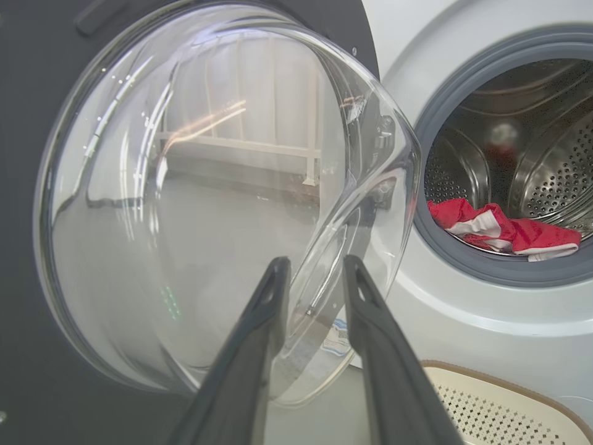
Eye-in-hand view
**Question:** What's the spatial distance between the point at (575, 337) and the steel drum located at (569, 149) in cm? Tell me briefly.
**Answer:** Best guess: 40.7cm.

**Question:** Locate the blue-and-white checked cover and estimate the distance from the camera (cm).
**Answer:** I can't spot any blue-and-white checked cover.

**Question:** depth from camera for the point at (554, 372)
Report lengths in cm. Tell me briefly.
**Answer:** 44.3cm from the camera.

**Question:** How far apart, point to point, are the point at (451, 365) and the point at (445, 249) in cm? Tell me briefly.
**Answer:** Somewhere around 21.1cm.

